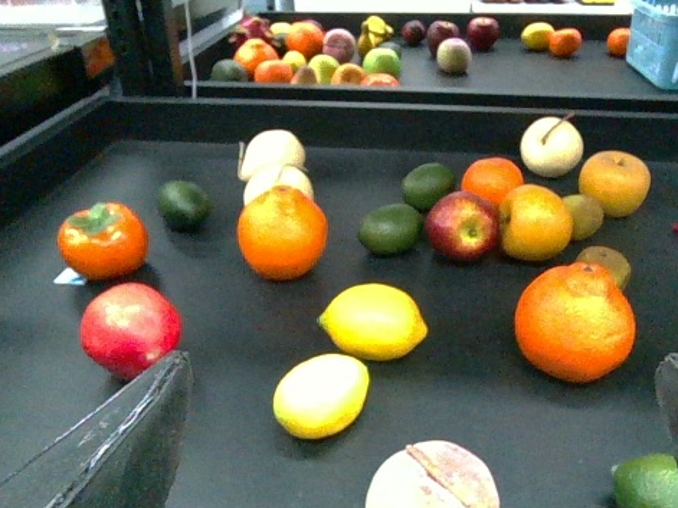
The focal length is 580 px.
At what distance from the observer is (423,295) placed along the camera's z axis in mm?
617

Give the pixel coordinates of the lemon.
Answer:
[373, 321]

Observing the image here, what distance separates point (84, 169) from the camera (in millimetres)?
919

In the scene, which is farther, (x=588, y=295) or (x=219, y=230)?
(x=219, y=230)

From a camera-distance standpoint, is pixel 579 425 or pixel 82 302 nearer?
pixel 579 425

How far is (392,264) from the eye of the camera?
67.4 cm

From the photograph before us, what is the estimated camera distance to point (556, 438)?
443mm

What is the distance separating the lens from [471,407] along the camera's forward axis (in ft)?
1.56

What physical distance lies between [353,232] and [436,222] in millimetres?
127

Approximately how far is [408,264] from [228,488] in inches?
13.27

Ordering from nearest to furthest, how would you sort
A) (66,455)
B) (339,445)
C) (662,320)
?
(66,455) < (339,445) < (662,320)

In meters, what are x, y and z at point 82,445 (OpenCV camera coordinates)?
(-0.033, 0.025, 0.076)

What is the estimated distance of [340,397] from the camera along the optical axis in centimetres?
44.3

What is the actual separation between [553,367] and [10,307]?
0.56m

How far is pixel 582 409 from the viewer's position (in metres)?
0.47

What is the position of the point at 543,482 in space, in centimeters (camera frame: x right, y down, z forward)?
(14.9, 16.7, 40.9)

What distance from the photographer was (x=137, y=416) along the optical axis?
0.271ft

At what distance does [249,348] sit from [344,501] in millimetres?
196
